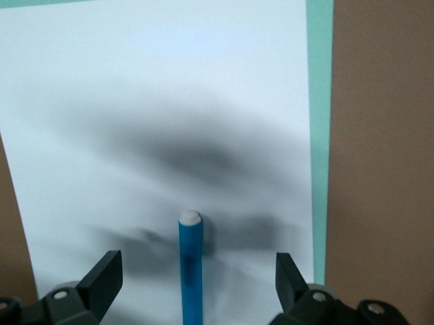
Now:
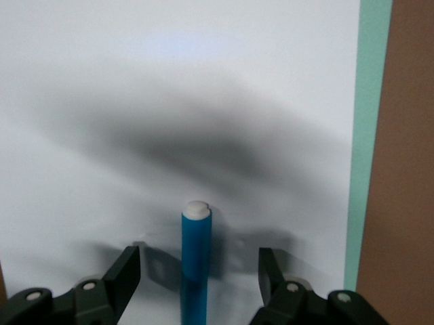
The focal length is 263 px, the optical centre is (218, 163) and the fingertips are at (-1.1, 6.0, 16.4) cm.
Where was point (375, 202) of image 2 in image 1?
[334, 189]
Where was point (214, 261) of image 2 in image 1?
[206, 243]
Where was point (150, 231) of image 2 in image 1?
[152, 218]
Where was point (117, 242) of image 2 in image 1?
[124, 229]
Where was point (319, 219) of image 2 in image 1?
[290, 206]
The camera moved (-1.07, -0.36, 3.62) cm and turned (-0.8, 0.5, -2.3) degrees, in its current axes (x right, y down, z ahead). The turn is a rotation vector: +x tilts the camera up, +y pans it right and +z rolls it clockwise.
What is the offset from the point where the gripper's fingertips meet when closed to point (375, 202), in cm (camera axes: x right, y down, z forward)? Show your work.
Match in image 1: (334, 189)
Lens distortion: small
With the camera's turn undone = (334, 189) rotated by (0.8, -0.5, 2.3) degrees = (330, 190)
Shift in x = 330 − 375 = -45 px
Pixels from centre = 330 − 218 = 112 px
Depth = (focal length × move right − pixels from centre × move ahead) ÷ shift = (263 × (-1.07) − 112 × 3.62) ÷ (-45) = (-281.41 − 405.44) ÷ (-45) = -686.85 ÷ (-45) = 15.3 cm
Right of the camera = (x − centre x) × depth ÷ focal length = (375 − 218) × 15.3 ÷ 263 = 9.1 cm
Down from the camera = (y − centre y) × depth ÷ focal length = (202 − 163) × 15.3 ÷ 263 = 2.3 cm
From the fingertips = (right, down, depth) − fingertips = (9.1, 2.3, 15.3) − (-1.1, 6.0, 16.4) = (10.2, -3.7, -1.1) cm
Between the fingers? no
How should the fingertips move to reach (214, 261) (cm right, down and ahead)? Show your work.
Match in image 1: (206, 243)
Lens distortion: small
With the camera's turn undone = (206, 243) rotated by (0.8, -0.5, 2.3) degrees = (201, 238)
Shift in y = 238 − 261 = -23 px
Pixels from centre = 238 − 163 = 75 px
Depth = (focal length × move down − pixels from centre × move ahead) ÷ shift = (263 × (-0.36) − 75 × 3.62) ÷ (-23) = (-94.68 − 271.5) ÷ (-23) = -366.18 ÷ (-23) = 15.9 cm
Right of the camera = (x − centre x) × depth ÷ focal length = (214 − 218) × 15.9 ÷ 263 = -0.2 cm
Down from the camera = (y − centre y) × depth ÷ focal length = (261 − 163) × 15.9 ÷ 263 = 5.9 cm
From the fingertips = (right, down, depth) − fingertips = (-0.2, 5.9, 15.9) − (-1.1, 6.0, 16.4) = (0.9, -0.1, -0.5) cm
Between the fingers? yes
